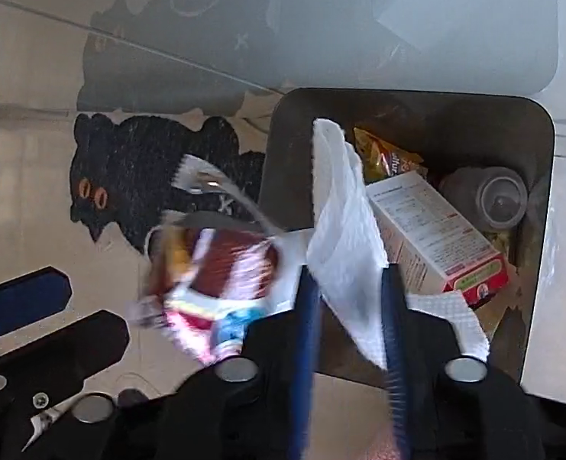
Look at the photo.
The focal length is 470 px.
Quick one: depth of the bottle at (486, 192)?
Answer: around 35.7 cm
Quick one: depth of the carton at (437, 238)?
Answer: around 32.7 cm
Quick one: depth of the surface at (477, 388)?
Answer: around 7.6 cm
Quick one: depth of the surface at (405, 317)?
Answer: around 10.4 cm
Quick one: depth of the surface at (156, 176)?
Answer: around 85.8 cm
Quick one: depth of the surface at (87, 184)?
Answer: around 96.0 cm
